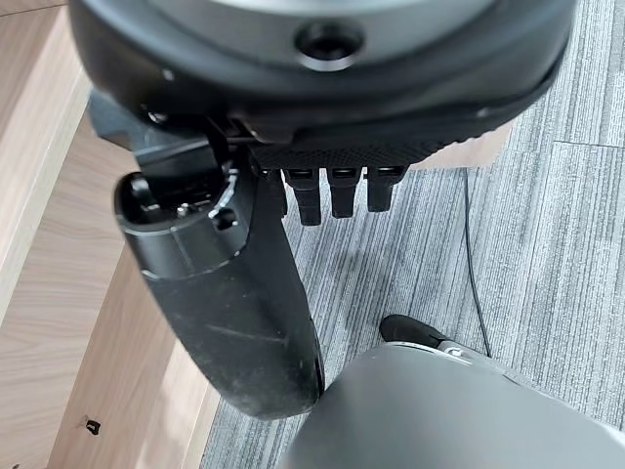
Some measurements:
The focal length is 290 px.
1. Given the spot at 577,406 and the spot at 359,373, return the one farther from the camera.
the spot at 577,406
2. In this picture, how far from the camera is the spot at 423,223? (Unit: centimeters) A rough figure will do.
approx. 53 cm
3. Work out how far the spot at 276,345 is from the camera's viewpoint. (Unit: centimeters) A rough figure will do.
approx. 7 cm
